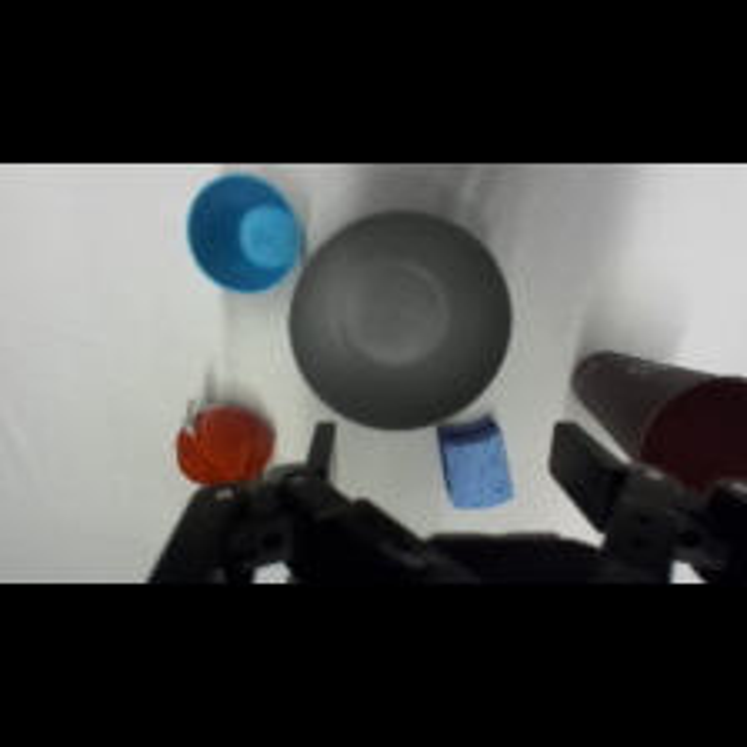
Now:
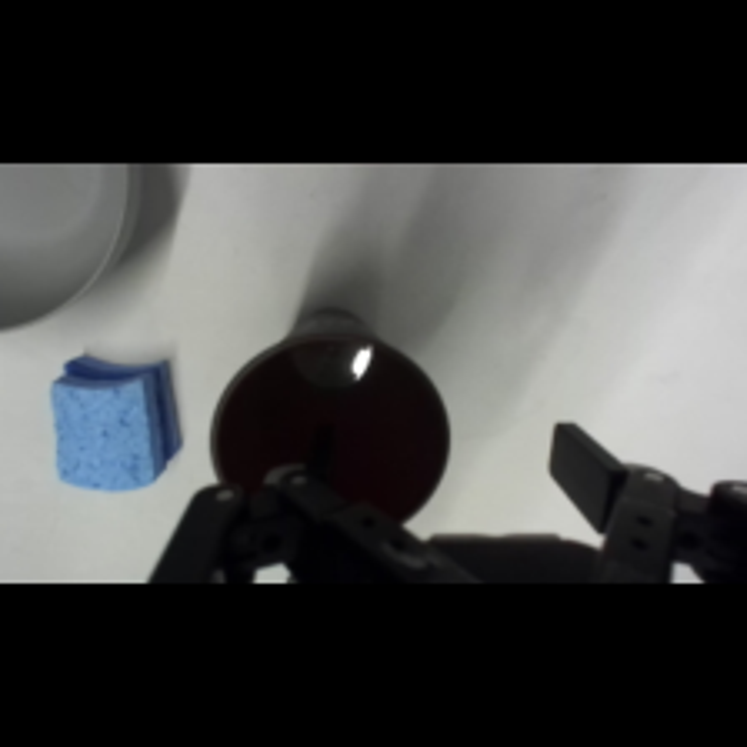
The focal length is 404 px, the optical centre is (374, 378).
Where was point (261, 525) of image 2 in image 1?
on the gripper
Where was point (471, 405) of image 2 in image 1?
hidden
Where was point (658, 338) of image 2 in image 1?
out of view
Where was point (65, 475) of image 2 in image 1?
[456, 503]
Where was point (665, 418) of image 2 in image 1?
out of view
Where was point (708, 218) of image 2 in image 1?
out of view
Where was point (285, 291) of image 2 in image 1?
[564, 351]
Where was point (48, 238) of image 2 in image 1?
[416, 358]
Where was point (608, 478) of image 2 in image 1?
on the gripper
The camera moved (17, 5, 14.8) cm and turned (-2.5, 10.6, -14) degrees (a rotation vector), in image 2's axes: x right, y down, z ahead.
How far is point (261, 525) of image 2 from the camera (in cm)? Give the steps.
Same point in image 1: it moves with the camera, so can't triangulate
Depth ~ 9.8 cm
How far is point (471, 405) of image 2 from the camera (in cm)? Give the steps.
Same point in image 1: hidden, so can't triangulate
Depth ~ 30.5 cm
